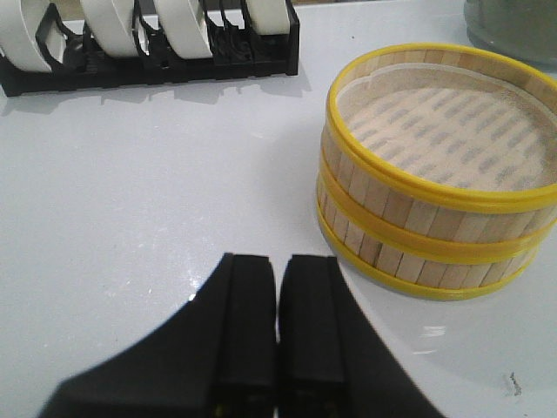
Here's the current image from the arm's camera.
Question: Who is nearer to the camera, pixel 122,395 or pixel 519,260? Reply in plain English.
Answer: Between pixel 122,395 and pixel 519,260, the one that comes first in depth is pixel 122,395.

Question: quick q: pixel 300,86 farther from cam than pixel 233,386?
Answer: yep

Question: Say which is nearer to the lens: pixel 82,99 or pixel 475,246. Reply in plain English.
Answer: Looking at pixel 82,99 and pixel 475,246, what sits nearer the lens is pixel 475,246.

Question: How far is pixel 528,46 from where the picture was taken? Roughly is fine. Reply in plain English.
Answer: The picture puts pixel 528,46 at a depth of 62 centimetres.

